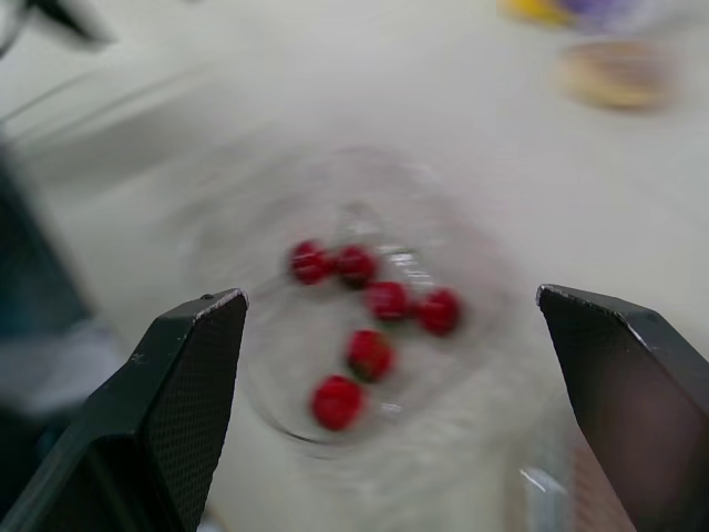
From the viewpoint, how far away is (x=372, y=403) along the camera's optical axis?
0.856 ft

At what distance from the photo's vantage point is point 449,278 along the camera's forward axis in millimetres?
300

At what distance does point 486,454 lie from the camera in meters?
0.242

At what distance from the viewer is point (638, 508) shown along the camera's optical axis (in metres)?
0.068

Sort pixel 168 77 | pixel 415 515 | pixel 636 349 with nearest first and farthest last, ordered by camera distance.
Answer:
pixel 636 349 → pixel 415 515 → pixel 168 77

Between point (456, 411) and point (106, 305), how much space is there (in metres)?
0.243

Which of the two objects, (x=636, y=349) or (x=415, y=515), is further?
(x=415, y=515)

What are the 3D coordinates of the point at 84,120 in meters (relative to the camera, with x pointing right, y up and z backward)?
(-0.244, 0.131, -0.399)

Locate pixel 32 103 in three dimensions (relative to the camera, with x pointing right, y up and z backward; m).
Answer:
(-0.300, 0.151, -0.411)

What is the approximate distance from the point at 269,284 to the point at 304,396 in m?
0.083

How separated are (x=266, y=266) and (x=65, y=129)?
24.6 centimetres

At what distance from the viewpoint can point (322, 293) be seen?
0.300 meters

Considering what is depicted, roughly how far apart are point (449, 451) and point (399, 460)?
29 millimetres

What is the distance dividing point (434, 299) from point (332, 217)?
106mm

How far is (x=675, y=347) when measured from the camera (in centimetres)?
6.6

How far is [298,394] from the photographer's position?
26.5 cm

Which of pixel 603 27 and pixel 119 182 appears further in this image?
pixel 603 27

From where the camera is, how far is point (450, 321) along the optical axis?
26.9 centimetres

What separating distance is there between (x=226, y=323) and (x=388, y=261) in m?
0.226

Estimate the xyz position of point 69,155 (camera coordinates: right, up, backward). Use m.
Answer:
(-0.244, 0.094, -0.376)

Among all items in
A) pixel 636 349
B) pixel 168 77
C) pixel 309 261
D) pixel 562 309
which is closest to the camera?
pixel 636 349

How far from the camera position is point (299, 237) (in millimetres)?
325

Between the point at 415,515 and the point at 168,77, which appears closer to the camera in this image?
the point at 415,515
